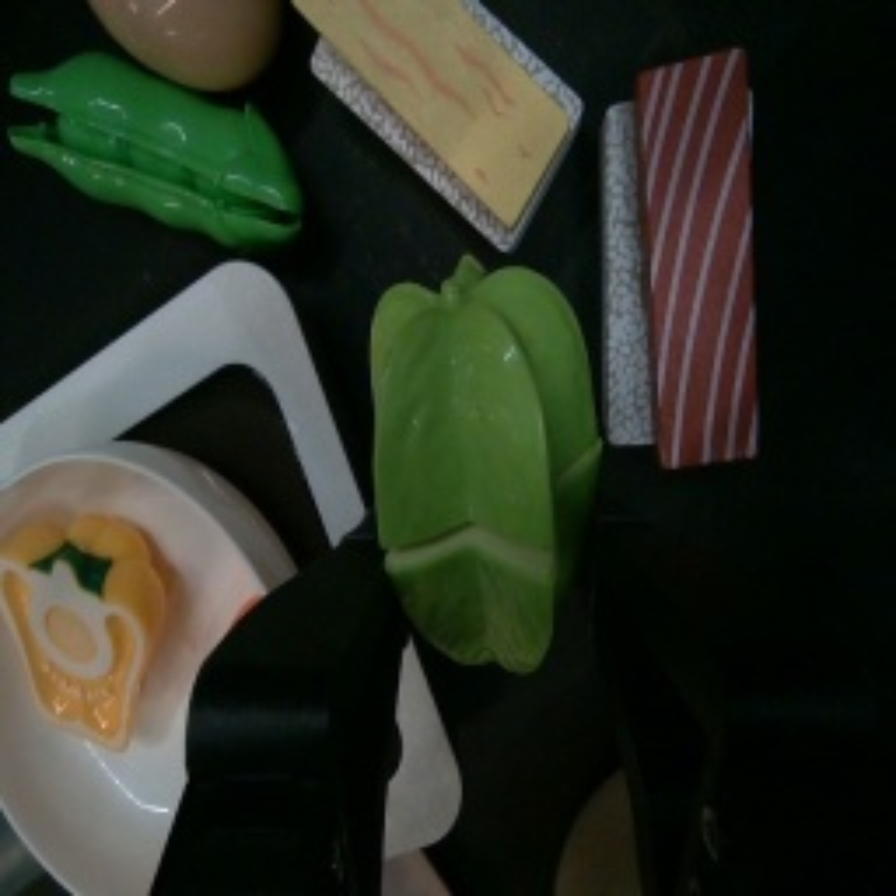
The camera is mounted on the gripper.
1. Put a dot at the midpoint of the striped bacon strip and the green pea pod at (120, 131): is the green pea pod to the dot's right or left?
left
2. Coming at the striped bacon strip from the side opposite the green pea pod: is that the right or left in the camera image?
right
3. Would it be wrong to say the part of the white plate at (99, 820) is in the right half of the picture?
yes
